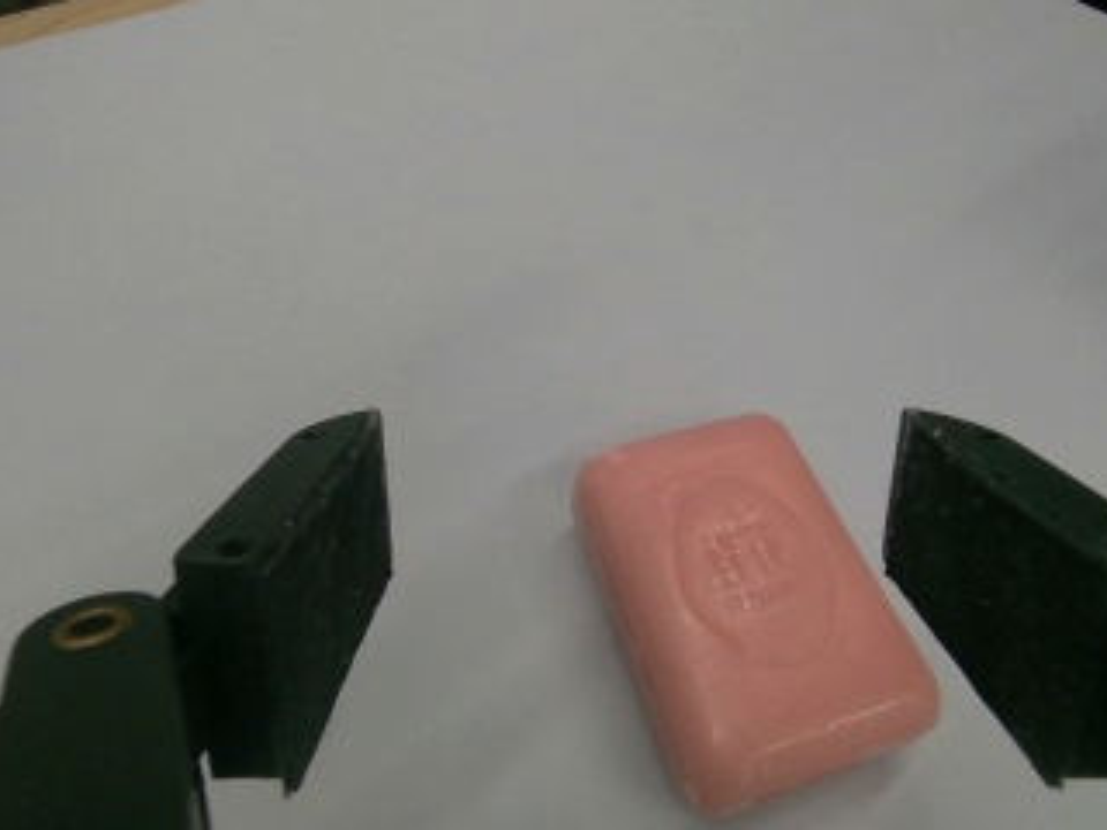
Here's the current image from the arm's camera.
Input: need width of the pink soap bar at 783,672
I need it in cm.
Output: 5.1 centimetres.
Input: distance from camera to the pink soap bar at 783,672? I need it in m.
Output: 0.141 metres.
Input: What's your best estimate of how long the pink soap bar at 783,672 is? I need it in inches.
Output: 2.9 inches.
